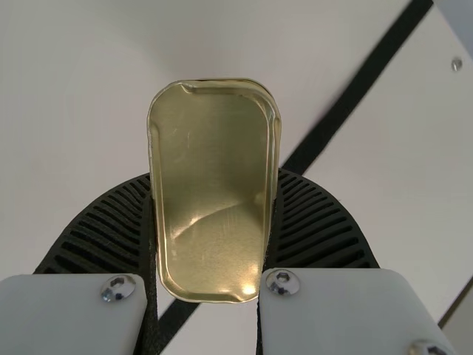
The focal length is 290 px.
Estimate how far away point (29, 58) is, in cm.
22.1
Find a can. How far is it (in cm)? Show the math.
Location: (213, 133)
Opposite edges: (213, 80), (213, 302)
Size in pixels = 302 - 80 = 222 px
Actual size ≈ 8.3 cm
Depth = focal length × actual size / size in pixels = 290 × 8.3 / 222 = 10.8 cm
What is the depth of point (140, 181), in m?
0.115
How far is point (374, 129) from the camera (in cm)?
31.4
